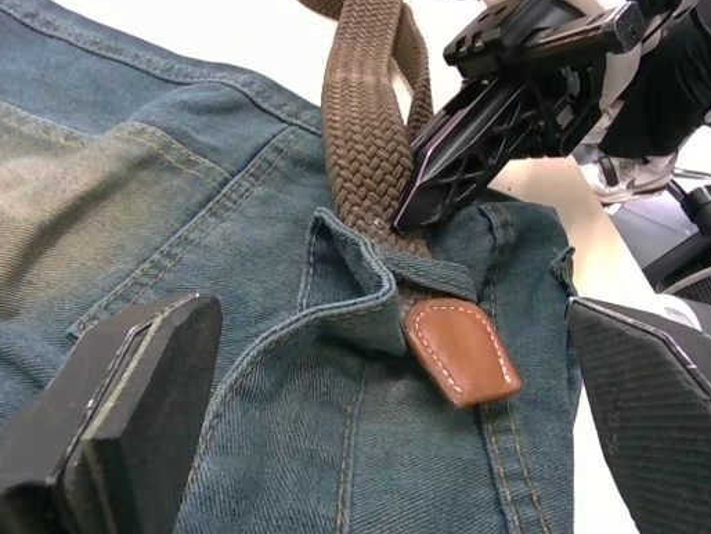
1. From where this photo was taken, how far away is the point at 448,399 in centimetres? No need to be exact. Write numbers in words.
Seventeen centimetres
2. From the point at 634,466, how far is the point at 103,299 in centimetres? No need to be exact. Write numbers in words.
Sixteen centimetres
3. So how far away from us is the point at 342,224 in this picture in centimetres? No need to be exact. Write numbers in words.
Twenty centimetres
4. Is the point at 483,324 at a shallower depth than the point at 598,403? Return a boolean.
False
